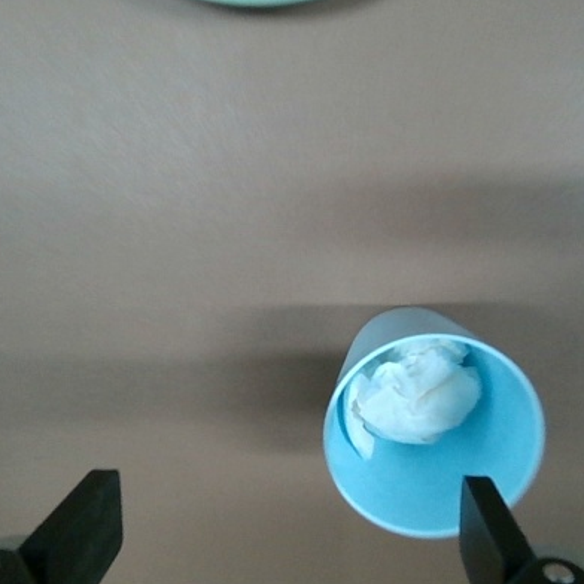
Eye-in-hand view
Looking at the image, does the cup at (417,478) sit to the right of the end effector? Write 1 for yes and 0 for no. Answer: 1
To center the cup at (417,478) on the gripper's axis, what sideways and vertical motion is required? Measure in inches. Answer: Go 1.9 in to the right and 1.1 in down.
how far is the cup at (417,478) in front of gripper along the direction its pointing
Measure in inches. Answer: The cup at (417,478): 3.2 in.
